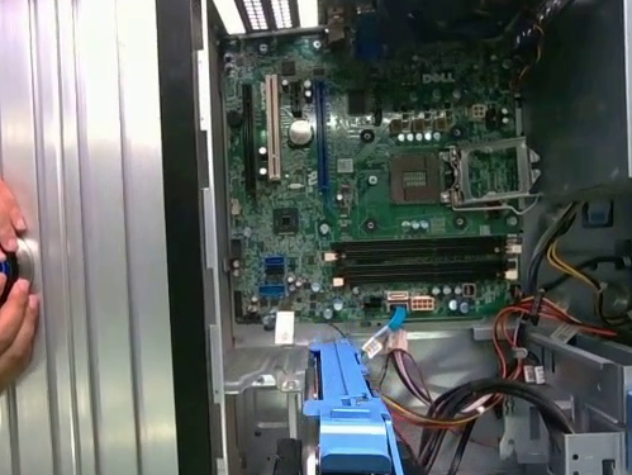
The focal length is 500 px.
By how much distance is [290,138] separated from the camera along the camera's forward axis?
0.422 m

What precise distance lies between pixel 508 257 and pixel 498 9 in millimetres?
186

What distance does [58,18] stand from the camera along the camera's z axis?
45.5 centimetres

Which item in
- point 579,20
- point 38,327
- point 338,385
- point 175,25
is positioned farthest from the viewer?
point 38,327

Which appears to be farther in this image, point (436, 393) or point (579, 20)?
point (436, 393)

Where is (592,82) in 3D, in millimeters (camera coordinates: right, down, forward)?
(173, -96, 319)

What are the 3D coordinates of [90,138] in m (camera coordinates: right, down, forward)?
(-0.203, -0.089, 0.452)

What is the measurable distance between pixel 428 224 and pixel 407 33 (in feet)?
0.488

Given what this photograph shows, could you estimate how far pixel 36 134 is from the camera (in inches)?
17.83

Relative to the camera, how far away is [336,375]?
0.612 feet

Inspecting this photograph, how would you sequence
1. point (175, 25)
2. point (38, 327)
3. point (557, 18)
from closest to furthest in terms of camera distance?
point (175, 25) → point (557, 18) → point (38, 327)

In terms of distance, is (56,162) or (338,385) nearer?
(338,385)

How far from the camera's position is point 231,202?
0.427 m

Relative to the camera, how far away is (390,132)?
0.426m

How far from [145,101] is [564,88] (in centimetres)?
34.0

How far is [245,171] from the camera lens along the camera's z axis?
425mm

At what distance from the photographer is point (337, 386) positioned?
17.2 centimetres

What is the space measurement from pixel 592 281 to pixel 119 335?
394mm

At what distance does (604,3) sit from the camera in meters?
0.304

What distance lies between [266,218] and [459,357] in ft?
0.673

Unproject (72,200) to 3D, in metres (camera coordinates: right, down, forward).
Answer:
(-0.220, -0.033, 0.452)

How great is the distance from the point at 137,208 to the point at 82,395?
17.8 cm

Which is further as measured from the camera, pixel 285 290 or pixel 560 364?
pixel 285 290
